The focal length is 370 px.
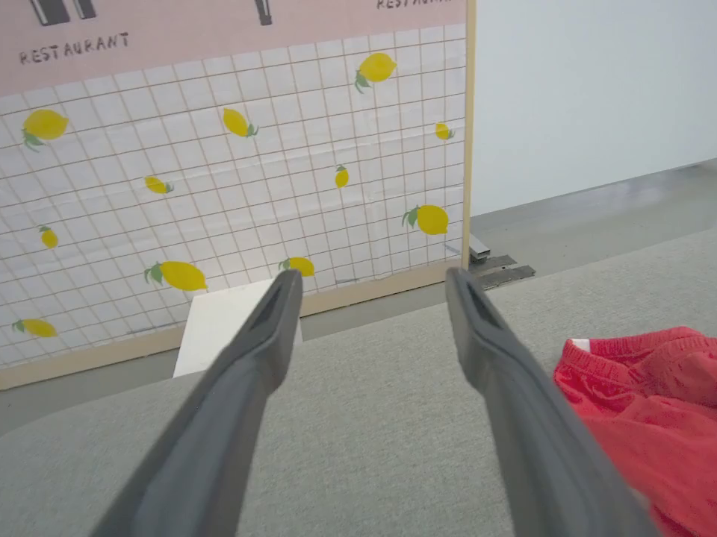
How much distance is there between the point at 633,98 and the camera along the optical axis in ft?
3.438

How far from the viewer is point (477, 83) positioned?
0.908 m

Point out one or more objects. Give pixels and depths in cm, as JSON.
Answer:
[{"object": "lemon-patterned panel", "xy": [183, 186], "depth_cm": 70.5}, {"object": "garment", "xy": [691, 426], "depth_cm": 19.0}]

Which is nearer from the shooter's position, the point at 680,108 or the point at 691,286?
the point at 691,286

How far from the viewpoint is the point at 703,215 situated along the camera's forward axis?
1.113 m

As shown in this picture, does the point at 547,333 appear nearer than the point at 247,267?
Yes

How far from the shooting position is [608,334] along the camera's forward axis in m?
0.335

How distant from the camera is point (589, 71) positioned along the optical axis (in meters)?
0.967

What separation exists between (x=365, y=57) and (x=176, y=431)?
73.3 centimetres

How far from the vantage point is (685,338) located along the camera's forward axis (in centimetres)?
25.9

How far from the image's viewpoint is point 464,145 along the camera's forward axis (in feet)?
2.633

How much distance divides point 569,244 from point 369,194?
0.683m

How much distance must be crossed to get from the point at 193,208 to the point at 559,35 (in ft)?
3.256

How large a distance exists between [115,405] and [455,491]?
1.061 feet

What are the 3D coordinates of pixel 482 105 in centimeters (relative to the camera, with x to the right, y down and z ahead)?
(33.2, -43.8, 94.9)

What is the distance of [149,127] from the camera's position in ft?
2.088

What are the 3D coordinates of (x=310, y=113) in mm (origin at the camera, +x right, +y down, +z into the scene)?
(-93, -301, 690)

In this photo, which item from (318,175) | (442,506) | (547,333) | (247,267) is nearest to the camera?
(442,506)
